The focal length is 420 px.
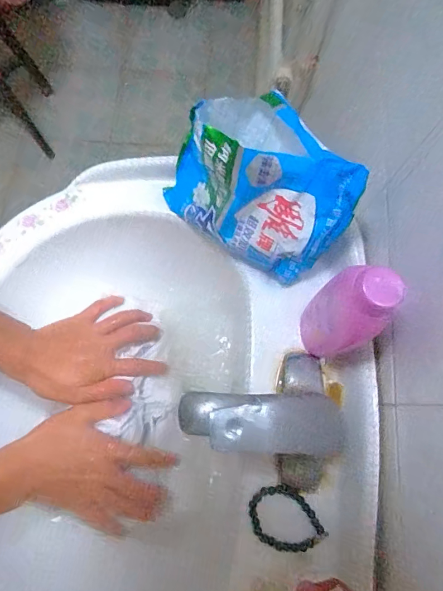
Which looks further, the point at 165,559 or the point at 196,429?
the point at 165,559

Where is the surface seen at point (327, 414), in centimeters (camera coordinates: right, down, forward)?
(10.1, 11.3, 40.1)

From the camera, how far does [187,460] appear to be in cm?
50.4

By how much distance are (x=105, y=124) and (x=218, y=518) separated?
135.6cm

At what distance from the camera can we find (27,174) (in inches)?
56.07

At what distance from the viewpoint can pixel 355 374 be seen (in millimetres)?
392

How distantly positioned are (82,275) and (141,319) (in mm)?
97

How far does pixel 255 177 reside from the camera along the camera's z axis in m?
0.36

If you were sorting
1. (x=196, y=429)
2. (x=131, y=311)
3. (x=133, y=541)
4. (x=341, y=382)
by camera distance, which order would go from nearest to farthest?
1. (x=196, y=429)
2. (x=341, y=382)
3. (x=133, y=541)
4. (x=131, y=311)

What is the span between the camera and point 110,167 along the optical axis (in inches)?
18.91

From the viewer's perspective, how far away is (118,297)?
54.4 cm

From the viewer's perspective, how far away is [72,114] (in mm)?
1421

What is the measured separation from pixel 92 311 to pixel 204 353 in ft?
0.49

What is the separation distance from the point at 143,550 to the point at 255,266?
0.33 metres

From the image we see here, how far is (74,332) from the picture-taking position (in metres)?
0.48

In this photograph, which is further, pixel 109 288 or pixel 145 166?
pixel 109 288

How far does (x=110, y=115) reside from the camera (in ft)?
4.79

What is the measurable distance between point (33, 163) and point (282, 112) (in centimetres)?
128.9

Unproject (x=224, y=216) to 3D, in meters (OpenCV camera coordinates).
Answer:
(0.002, -0.076, 0.403)

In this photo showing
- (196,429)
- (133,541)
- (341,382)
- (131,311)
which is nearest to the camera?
(196,429)

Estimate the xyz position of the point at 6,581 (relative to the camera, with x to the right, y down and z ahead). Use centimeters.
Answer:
(-21.0, 27.9, 40.8)

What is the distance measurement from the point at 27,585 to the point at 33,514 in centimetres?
6.7

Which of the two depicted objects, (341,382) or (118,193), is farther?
(118,193)
